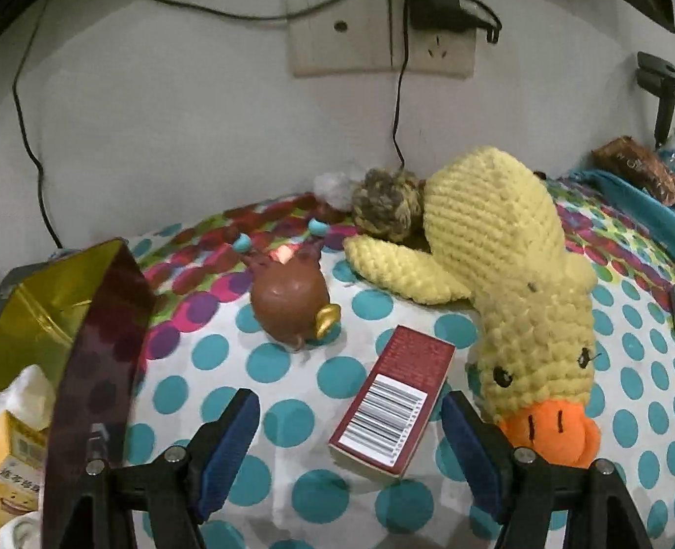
the point at <558, 256> camera range: 12.6 cm
the point at <359, 376> camera range: 14.2 cm
the point at <308, 193> camera range: 28.9 cm
the point at <111, 294> camera range: 13.9 cm
the point at <318, 294> camera range: 14.5 cm
the point at <307, 545> camera range: 8.4 cm
camera range to the point at <420, 342>: 12.1 cm
